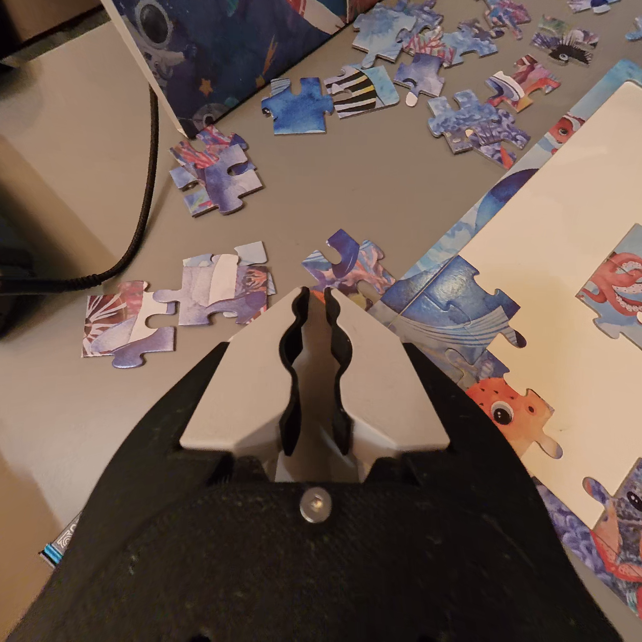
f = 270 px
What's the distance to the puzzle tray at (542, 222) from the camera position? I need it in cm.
17.2 cm
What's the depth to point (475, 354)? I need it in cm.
15.2 cm
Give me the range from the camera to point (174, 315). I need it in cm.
15.0 cm
